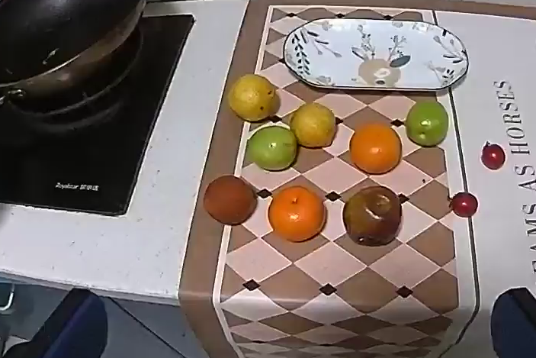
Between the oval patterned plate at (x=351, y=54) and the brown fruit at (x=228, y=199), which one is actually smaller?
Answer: brown fruit
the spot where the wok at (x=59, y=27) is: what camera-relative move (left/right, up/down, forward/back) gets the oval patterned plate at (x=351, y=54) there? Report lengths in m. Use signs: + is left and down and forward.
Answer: (0.489, -0.062, -0.006)
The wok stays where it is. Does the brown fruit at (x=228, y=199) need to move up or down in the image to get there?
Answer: up
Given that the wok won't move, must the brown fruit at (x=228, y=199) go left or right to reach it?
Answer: left
